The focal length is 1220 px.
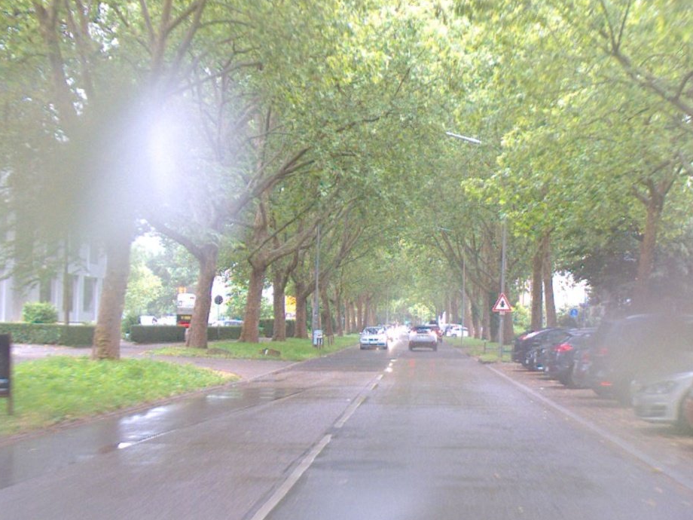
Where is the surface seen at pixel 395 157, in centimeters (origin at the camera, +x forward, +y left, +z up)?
(4763, -189, 379)

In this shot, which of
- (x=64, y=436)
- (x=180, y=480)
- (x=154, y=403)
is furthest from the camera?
(x=154, y=403)

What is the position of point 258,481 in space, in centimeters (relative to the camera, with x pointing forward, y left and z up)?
(1254, 90, -217)

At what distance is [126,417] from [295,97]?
1846cm

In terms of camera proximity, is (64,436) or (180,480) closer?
(180,480)

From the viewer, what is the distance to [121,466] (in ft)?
46.3

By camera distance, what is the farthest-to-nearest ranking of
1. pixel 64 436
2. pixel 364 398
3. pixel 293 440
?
pixel 364 398, pixel 64 436, pixel 293 440

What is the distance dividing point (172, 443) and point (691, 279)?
48.8m

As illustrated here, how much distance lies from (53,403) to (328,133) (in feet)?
79.1

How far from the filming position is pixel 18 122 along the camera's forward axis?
127 ft

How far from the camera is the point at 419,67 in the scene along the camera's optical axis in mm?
43524

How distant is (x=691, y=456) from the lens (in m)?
14.5

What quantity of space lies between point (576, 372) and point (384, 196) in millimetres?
23047

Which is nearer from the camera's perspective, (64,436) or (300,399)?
(64,436)

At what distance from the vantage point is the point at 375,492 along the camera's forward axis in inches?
455

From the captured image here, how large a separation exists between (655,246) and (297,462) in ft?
134

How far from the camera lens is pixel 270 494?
37.7 ft

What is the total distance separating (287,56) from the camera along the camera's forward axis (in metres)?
35.9

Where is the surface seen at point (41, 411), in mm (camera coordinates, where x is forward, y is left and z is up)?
(20138, 4908, -2341)

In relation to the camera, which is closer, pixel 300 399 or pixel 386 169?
pixel 300 399

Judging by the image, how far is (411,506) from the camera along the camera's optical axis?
10.8 meters

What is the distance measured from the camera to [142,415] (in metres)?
23.0

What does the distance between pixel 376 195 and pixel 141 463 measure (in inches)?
1381
